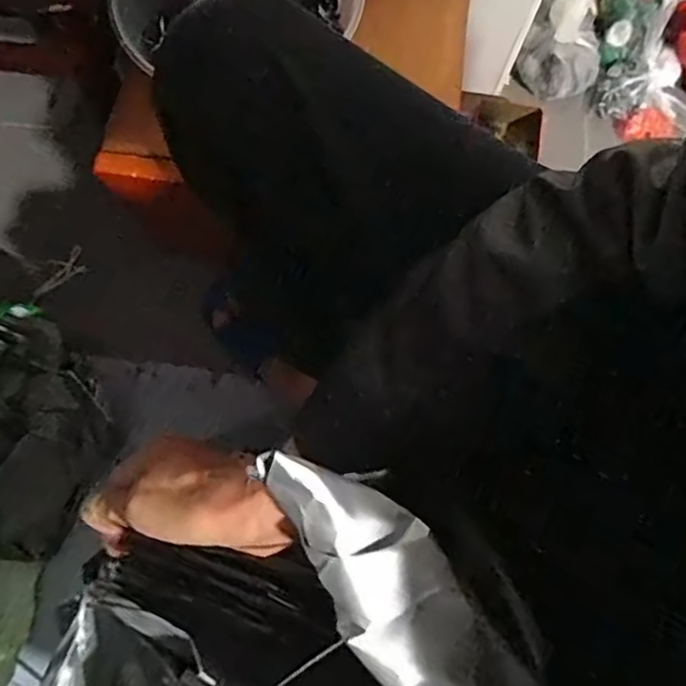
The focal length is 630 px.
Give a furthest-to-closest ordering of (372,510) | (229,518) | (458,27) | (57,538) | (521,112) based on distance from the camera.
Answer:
(521,112)
(57,538)
(458,27)
(229,518)
(372,510)

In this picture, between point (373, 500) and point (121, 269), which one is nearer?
point (373, 500)

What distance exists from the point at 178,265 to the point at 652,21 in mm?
756

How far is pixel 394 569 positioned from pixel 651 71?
85.5cm

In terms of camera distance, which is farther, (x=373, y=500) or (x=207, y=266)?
(x=207, y=266)

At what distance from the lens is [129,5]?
577mm

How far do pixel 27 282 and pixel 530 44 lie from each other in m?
0.785

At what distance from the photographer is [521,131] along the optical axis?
0.877m

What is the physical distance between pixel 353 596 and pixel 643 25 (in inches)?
35.57

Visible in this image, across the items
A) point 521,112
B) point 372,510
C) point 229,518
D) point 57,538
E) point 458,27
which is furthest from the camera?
point 521,112

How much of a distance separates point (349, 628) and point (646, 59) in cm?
88.0

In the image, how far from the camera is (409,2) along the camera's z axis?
2.120 ft

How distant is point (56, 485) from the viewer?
0.771m

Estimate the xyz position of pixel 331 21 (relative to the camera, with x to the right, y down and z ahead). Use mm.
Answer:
(-11, -331, 615)

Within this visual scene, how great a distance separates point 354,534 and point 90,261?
696 mm

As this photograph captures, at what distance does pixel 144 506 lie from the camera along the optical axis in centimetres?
37.4

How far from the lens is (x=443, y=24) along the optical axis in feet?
2.186

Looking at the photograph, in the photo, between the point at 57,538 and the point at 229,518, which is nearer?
the point at 229,518

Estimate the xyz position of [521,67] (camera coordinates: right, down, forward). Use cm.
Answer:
(26.2, -40.3, 88.2)

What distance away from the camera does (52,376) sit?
727 millimetres

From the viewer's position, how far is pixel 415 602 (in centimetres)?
31.4

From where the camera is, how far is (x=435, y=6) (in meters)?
0.653

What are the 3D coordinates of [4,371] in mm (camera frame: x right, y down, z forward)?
(-364, 27, 694)
